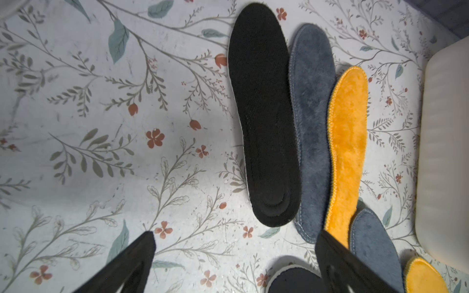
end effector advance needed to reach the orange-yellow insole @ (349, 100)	16.3 cm
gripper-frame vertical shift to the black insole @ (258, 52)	up: 9.3 cm
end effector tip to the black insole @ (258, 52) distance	18.4 cm
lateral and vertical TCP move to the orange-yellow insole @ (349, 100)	right: 15.6 cm and up: 3.9 cm
